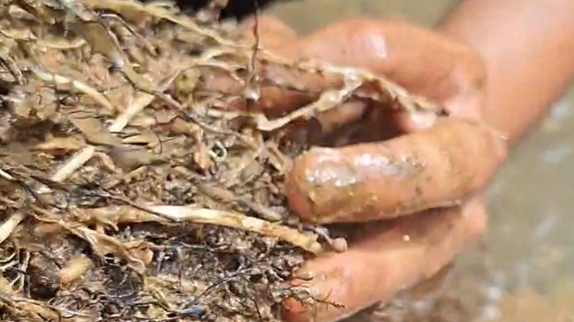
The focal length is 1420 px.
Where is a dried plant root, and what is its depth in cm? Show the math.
Location: (201, 218)
Opposite edges: (80, 211), (318, 241)
Apparent span = √((318 - 80)² + (241 - 211)²) = 240 px
Actual span ≈ 6.9 cm
Distance = focal length × actual span / apparent span = 1420 × 6.9 / 240 = 40.8 cm
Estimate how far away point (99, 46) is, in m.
0.430
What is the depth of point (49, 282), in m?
0.386
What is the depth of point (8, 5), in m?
0.408
